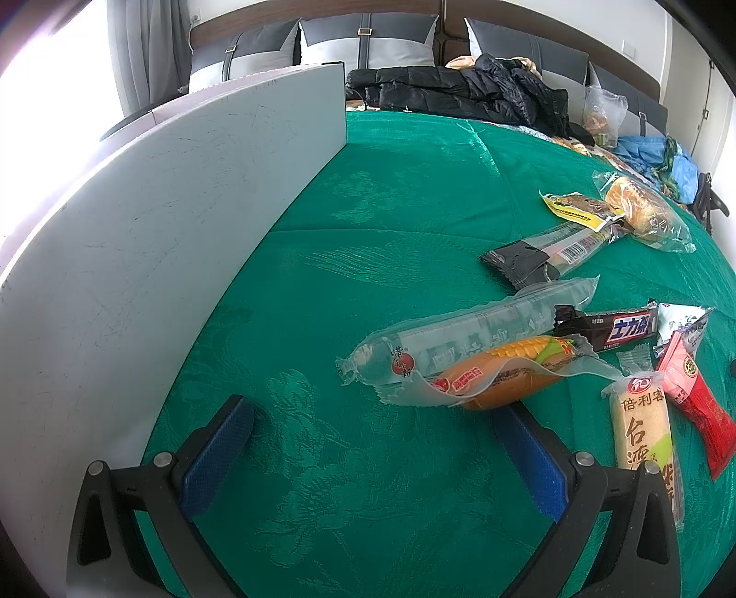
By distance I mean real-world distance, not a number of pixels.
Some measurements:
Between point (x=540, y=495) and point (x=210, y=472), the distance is 104 mm.
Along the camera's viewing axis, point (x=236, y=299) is 150 mm out.
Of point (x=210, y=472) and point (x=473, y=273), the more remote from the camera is point (x=473, y=273).
